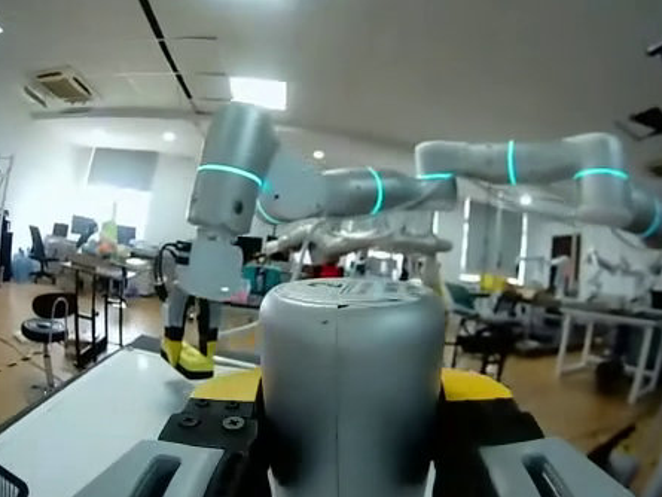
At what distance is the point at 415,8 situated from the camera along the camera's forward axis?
1560mm

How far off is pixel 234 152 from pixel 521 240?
5.094m

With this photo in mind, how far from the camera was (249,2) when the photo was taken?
1633 millimetres

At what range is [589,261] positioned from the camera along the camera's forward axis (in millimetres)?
2690

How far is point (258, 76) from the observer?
2704mm

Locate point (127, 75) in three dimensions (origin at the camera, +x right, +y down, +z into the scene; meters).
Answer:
(-2.250, -1.812, 2.490)

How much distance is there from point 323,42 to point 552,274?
15.426ft

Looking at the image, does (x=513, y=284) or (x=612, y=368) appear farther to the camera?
(x=513, y=284)

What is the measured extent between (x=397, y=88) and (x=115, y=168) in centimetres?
440.5

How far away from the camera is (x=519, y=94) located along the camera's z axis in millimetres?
2242

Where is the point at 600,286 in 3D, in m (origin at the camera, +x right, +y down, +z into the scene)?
(3.002, 0.472, 2.573)

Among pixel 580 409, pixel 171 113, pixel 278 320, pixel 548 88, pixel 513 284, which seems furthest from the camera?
pixel 513 284

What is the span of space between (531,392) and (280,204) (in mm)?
2806

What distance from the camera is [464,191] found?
4.602 m

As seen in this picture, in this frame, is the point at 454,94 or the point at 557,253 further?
the point at 557,253

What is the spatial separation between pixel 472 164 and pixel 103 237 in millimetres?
2221

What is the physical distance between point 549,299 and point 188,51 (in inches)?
194.79

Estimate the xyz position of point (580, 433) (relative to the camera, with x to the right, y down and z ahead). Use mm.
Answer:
(1597, 1262, 1306)

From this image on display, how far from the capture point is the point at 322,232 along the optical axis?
66.66 inches

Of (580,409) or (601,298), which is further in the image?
(601,298)

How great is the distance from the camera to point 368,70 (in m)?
2.436

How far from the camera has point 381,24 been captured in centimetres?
179.4

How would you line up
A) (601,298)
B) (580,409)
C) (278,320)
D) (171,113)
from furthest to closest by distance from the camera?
1. (171,113)
2. (601,298)
3. (580,409)
4. (278,320)
